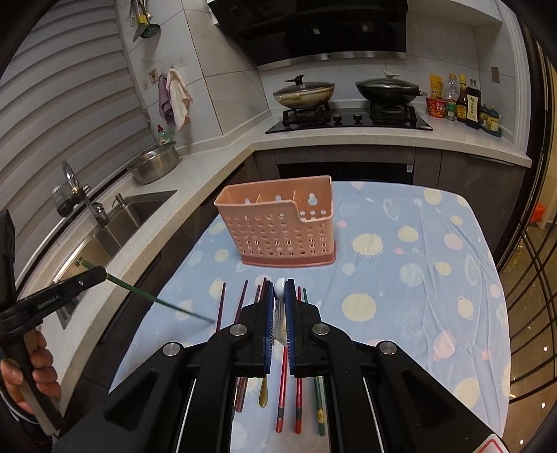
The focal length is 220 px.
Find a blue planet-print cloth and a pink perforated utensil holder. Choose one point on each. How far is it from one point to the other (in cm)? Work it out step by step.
Blue planet-print cloth: pixel (417, 278), depth: about 30.9 cm
Pink perforated utensil holder: pixel (280, 228), depth: about 33.7 cm
Difference across the image: about 24.9 cm
Depth difference = 33.7 - 30.9 = 2.8 cm
Distance = sqrt(difference across the image^2 + depth difference^2) = sqrt(24.9^2 + 2.8^2) = 25.1 cm
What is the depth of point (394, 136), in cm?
65.4
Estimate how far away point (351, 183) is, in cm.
51.2
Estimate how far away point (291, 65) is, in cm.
102.1
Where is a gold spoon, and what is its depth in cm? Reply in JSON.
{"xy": [263, 395], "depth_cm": 23.3}
